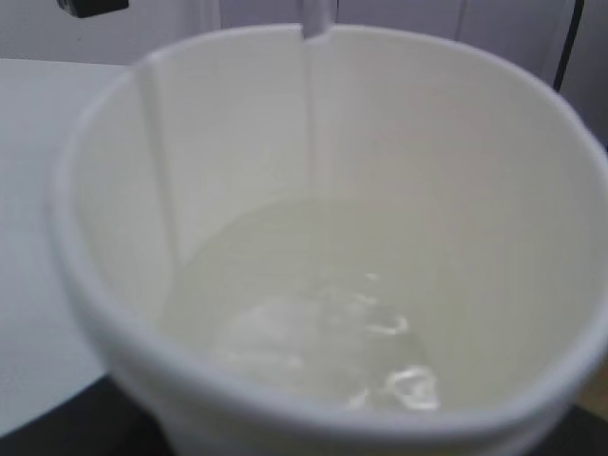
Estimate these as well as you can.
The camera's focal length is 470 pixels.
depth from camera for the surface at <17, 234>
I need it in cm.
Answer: 31 cm
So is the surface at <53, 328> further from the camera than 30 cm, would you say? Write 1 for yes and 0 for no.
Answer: 0
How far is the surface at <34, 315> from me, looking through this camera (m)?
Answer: 0.25 m
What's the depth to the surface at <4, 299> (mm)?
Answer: 262 mm
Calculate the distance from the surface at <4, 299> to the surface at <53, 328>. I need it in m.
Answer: 0.04 m
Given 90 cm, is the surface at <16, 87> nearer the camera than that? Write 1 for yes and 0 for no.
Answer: 1
